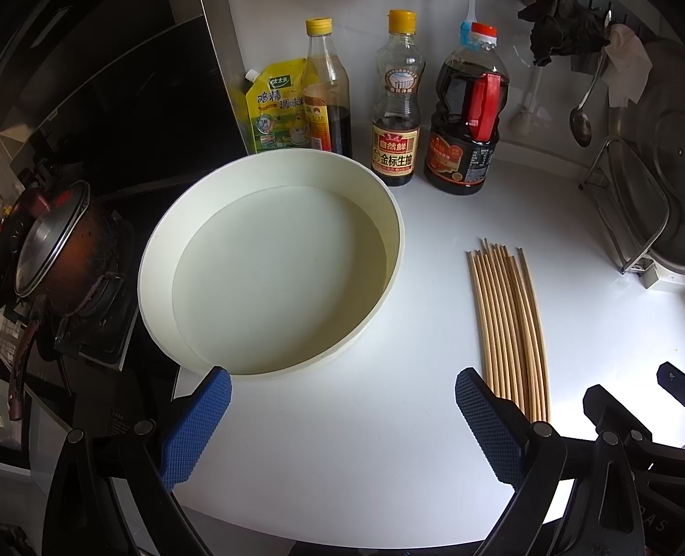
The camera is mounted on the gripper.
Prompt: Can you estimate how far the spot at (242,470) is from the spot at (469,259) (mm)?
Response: approx. 356mm

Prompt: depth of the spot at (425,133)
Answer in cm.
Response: approx. 44.5cm

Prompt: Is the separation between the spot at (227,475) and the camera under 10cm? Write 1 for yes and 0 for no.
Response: 0

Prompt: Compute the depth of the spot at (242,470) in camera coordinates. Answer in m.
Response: approx. 0.216m

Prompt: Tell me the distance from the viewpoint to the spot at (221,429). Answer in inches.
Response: approx. 9.4in

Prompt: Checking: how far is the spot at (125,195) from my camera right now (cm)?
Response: approx. 47.6cm

